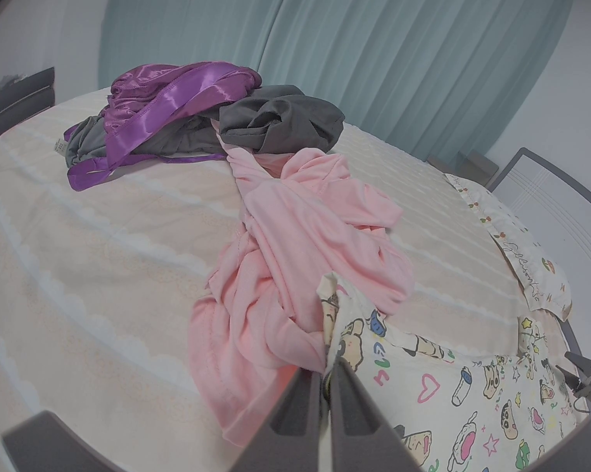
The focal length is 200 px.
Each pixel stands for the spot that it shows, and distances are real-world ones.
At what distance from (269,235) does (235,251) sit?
2.5 cm

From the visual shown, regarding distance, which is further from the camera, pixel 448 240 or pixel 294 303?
pixel 448 240

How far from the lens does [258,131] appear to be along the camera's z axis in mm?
227

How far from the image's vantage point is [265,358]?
0.311 ft

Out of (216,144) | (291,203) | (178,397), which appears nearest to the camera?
(178,397)

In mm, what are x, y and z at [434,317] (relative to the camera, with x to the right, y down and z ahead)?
(156, 91, 182)

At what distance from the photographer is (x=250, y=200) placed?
0.483ft

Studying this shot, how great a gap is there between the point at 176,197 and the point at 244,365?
18.8cm

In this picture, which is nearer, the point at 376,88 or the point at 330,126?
the point at 330,126

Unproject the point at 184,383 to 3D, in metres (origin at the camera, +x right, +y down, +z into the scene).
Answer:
(-0.071, 0.087, 0.096)

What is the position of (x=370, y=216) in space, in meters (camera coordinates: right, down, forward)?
(0.082, -0.023, 0.213)

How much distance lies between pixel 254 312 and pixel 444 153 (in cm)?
166.4

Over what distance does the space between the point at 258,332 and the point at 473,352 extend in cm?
24.7

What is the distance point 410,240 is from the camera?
285mm

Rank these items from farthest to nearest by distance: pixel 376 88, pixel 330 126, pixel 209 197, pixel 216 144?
pixel 376 88
pixel 330 126
pixel 216 144
pixel 209 197

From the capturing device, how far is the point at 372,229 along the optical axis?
8.51 inches

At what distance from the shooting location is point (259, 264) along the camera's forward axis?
0.388 feet

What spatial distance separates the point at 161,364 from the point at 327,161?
0.277 meters

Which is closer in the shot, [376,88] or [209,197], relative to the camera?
[209,197]

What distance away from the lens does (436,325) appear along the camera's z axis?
0.575ft

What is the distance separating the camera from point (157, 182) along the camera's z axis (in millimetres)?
219

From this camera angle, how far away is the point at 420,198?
0.459m
